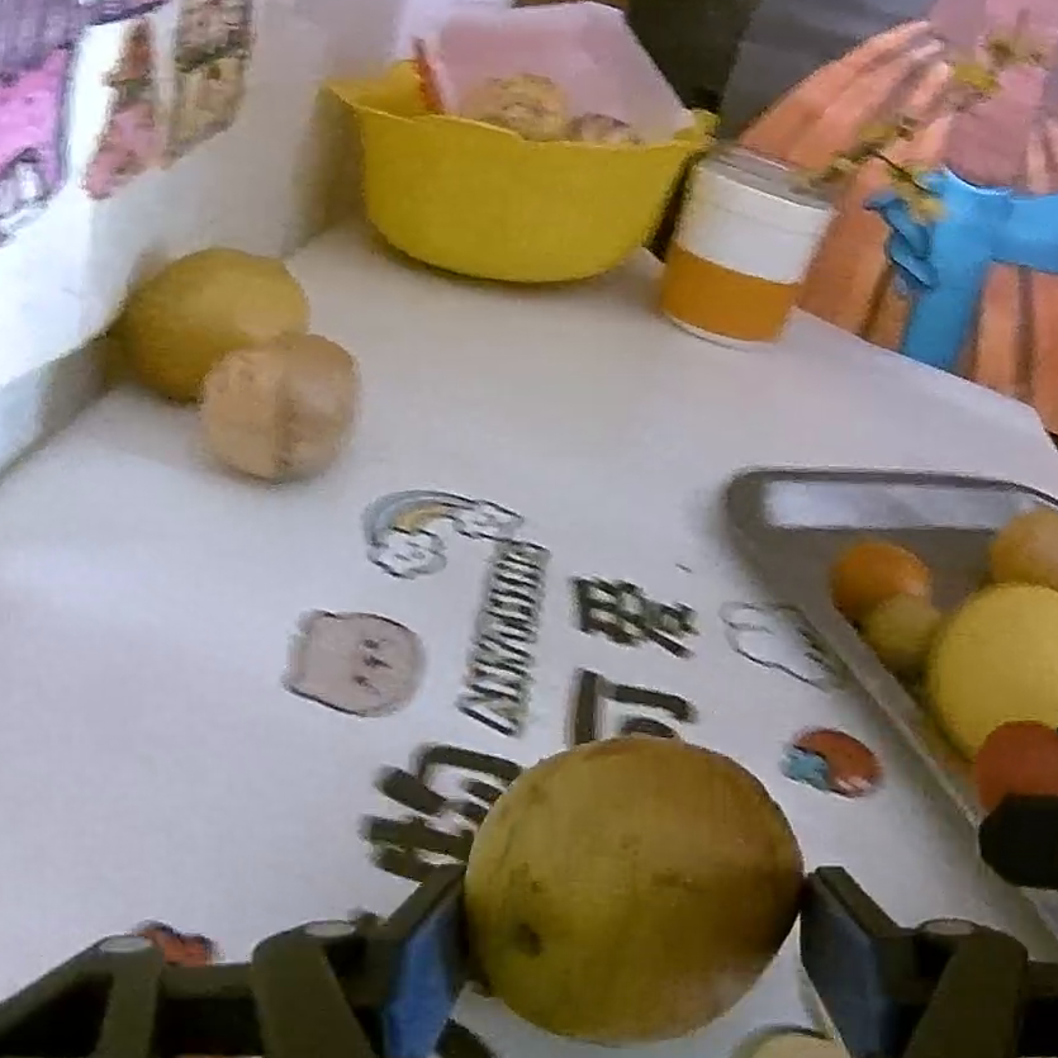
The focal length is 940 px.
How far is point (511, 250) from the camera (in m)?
0.451
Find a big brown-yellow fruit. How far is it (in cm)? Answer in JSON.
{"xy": [634, 876], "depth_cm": 12.7}
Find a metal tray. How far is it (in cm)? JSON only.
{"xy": [790, 516], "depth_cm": 34.4}
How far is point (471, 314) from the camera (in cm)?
44.0
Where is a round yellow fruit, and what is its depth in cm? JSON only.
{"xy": [1021, 653], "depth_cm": 23.5}
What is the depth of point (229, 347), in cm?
28.3
